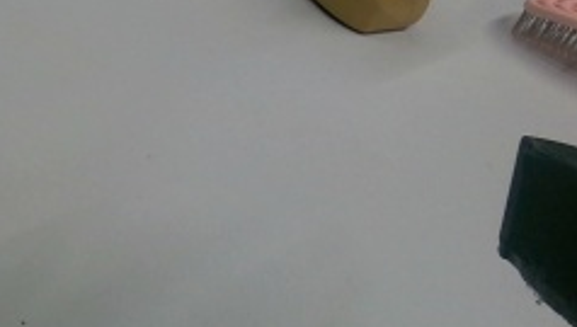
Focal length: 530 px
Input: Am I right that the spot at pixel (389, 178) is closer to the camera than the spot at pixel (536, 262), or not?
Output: no
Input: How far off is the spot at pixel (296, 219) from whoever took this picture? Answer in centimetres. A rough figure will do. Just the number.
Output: 21
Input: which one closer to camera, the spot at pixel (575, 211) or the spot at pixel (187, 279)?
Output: spot at pixel (575, 211)
